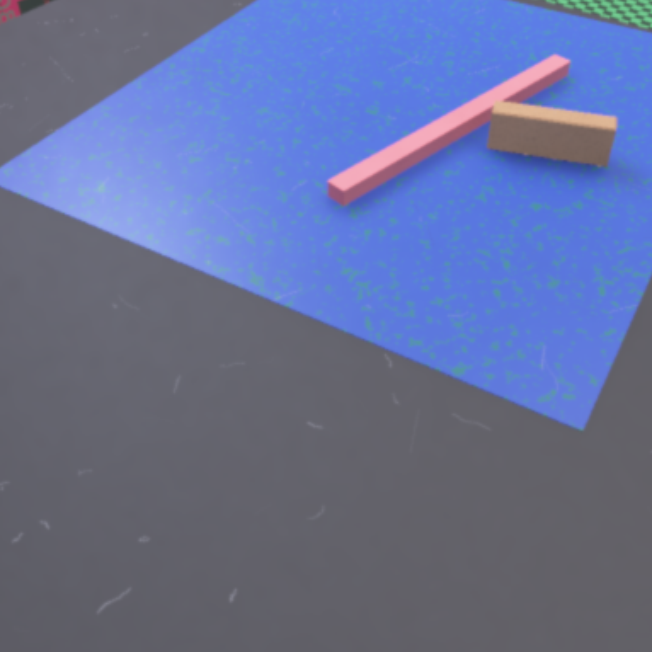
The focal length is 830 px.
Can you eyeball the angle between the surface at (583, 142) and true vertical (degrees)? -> 0
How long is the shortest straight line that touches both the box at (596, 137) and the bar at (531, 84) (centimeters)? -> 1.0
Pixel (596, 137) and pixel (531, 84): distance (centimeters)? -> 6.6
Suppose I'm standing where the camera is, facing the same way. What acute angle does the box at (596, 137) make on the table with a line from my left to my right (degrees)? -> 16
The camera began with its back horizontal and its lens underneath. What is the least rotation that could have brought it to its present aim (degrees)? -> 44
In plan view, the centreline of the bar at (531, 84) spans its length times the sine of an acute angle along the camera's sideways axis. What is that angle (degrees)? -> 48
